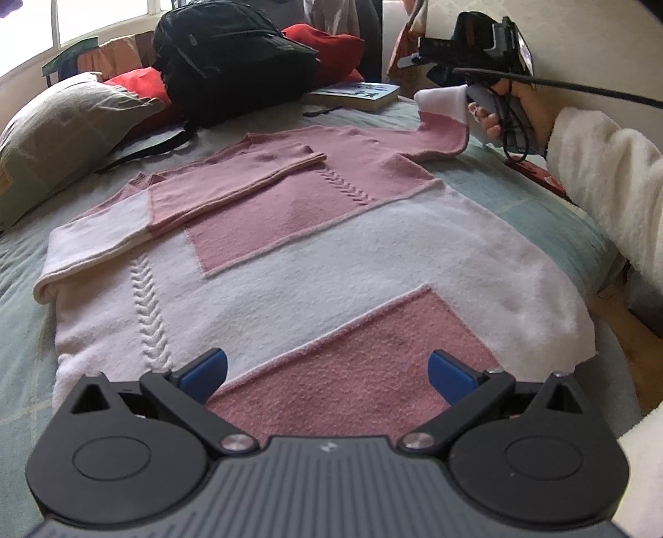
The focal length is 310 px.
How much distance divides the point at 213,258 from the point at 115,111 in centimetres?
51.5

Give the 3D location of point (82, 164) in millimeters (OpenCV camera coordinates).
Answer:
(-495, -230, 440)

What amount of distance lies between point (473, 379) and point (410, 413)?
80 millimetres

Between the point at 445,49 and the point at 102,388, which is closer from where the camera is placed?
the point at 102,388

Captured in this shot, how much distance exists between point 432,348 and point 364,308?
5.5 cm

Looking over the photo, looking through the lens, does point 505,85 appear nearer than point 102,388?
No

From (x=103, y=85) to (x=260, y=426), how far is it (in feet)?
2.743

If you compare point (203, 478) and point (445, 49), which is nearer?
point (203, 478)

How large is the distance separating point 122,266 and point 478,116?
0.438m

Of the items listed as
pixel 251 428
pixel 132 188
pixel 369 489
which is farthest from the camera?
pixel 132 188

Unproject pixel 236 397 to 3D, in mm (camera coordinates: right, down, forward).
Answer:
(-54, 69, 165)

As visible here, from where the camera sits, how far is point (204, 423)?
0.220 feet

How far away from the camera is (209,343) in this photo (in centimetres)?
19.1

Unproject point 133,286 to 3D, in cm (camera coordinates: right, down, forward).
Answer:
(-16.8, 0.7, 22.7)

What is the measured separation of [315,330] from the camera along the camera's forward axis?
201mm

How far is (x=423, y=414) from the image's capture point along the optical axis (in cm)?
16.5

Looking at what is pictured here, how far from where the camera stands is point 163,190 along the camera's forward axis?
332mm

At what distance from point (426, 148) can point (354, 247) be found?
256 millimetres

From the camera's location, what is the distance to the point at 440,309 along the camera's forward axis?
218mm

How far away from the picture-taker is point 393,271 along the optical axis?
0.243 metres

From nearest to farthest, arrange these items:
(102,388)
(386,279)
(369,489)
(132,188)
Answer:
(369,489) → (102,388) → (386,279) → (132,188)

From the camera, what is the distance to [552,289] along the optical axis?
0.239 meters

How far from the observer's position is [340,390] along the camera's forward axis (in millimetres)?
174
